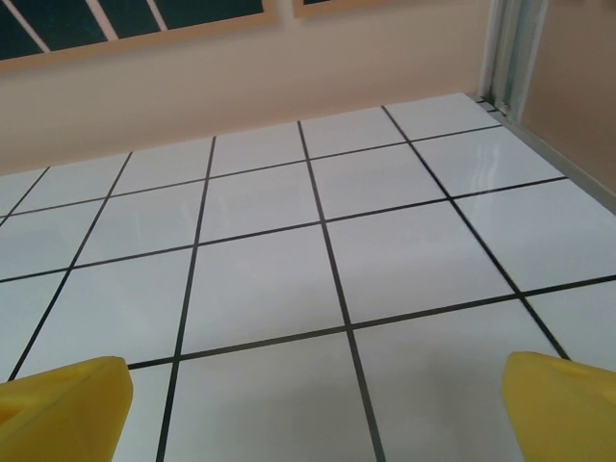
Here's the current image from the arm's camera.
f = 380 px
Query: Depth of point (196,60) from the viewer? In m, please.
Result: 0.42 meters, roughly.
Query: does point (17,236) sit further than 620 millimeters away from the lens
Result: no
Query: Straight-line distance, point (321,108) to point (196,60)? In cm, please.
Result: I get 15 centimeters.
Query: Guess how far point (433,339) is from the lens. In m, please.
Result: Depth: 0.20 meters.
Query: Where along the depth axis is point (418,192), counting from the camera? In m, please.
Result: I'd estimate 0.31 meters.
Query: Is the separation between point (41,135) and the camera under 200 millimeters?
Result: no
